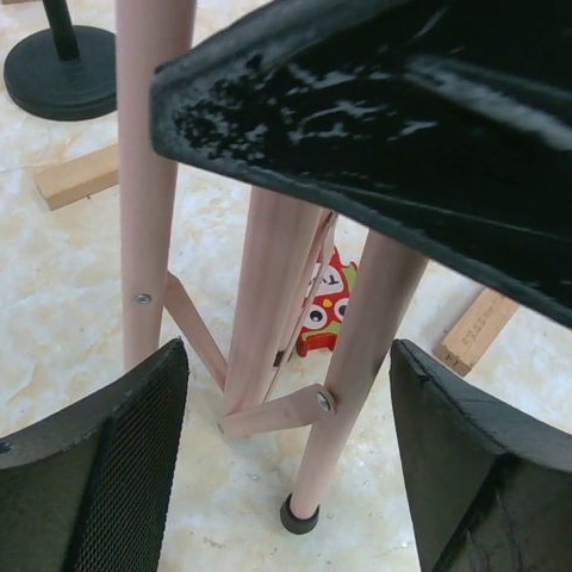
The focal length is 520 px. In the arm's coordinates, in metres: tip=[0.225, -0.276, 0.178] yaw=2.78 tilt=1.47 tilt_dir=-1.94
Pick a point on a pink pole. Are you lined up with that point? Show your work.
Pink pole: pixel (138, 42)
Going straight down, the gripper lands at: (261, 487)
Gap right in the image ≈ -0.037 m
Gap up in the image ≈ 0.024 m
Image right, in the arm's axes = (cos(yaw), sin(yaw)) = (cos(2.78), sin(2.78)) = (-0.935, 0.354)
Image up, in the arm's axes = (-sin(yaw), cos(yaw)) = (-0.354, -0.935)
Move = gap right × image right + gap up × image up = -0.037 × (-0.935, 0.354) + 0.024 × (-0.354, -0.935) = (0.026, -0.036) m
New position = tip + move = (0.225, -0.276) + (0.026, -0.036) = (0.251, -0.312) m
Length of the move = √(0.026² + (-0.036)²) = 0.044 m
Lined up (within 0.02 m)? 0.044 ≥ 0.02, so no
